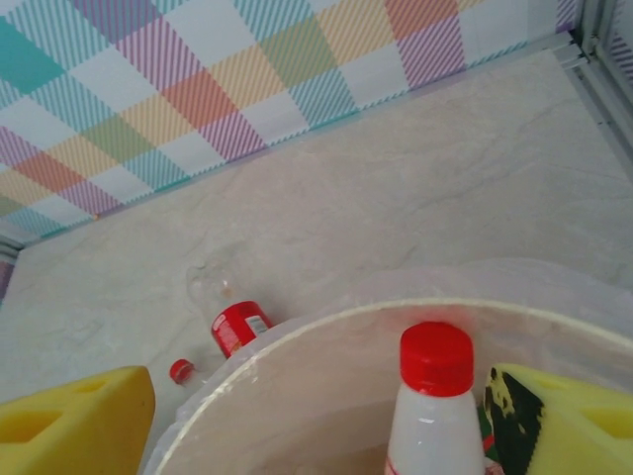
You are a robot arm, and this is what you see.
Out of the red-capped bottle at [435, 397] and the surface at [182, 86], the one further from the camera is the surface at [182, 86].
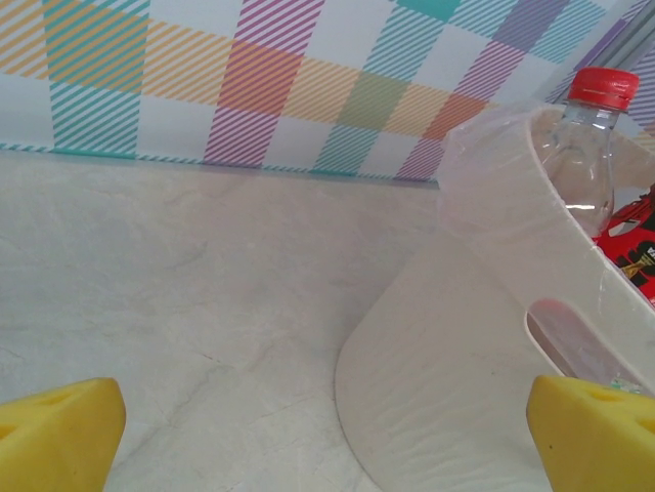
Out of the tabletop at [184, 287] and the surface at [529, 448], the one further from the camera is the tabletop at [184, 287].
